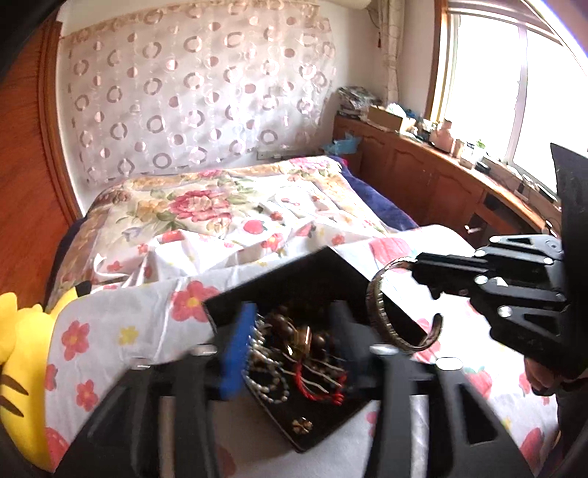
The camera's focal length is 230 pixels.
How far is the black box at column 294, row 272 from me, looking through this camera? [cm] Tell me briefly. Approximately 20.1 cm.
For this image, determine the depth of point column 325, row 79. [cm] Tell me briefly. It's about 157.4 cm away.
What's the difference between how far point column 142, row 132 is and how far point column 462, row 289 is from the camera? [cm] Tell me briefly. About 119.7 cm.
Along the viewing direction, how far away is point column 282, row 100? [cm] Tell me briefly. The camera is 160.1 cm from point column 282, row 100.
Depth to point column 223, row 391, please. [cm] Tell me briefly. Roughly 6.3 cm from the viewpoint.
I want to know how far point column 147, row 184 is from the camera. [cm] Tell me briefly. 94.9 cm, roughly.
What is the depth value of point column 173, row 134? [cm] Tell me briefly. I'd say 144.3 cm.
